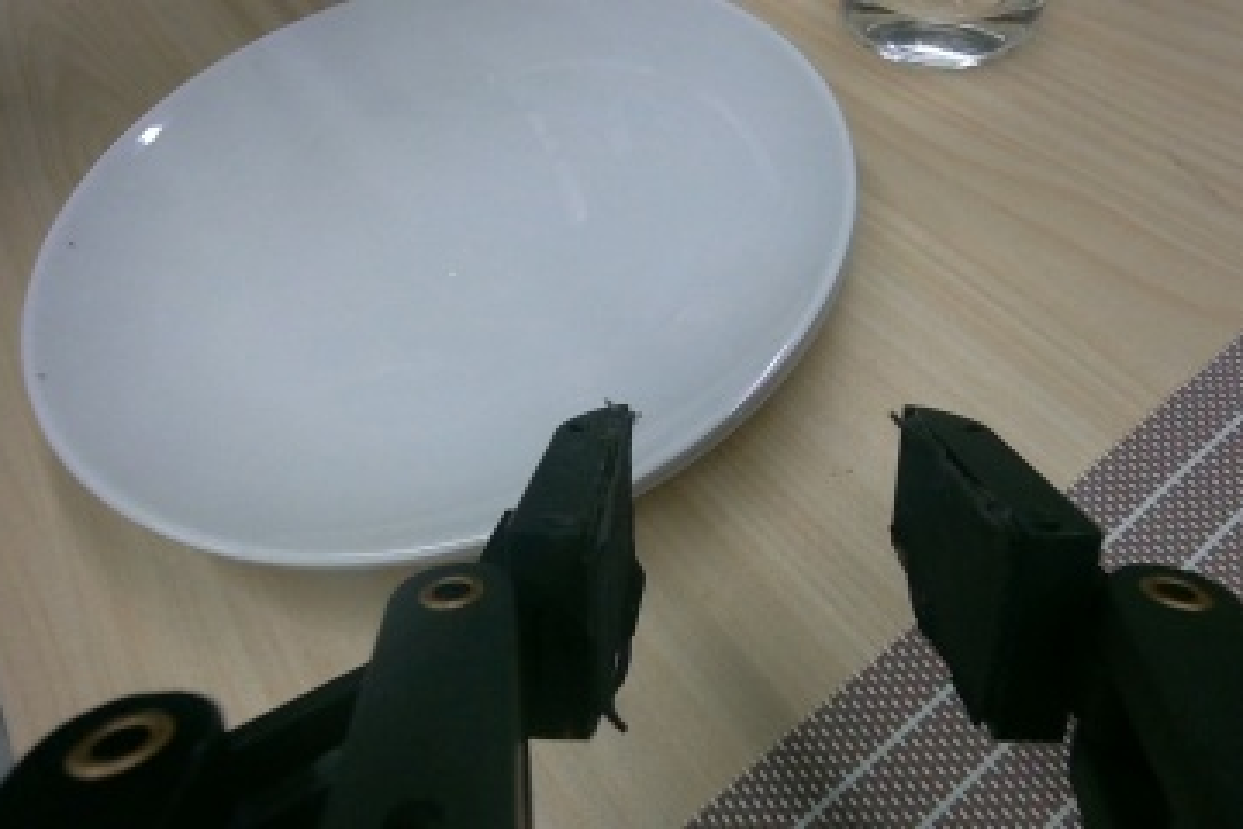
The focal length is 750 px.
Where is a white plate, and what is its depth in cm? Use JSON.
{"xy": [474, 215], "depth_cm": 20.9}
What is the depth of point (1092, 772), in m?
0.068
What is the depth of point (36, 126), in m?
0.257
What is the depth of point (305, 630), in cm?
15.3
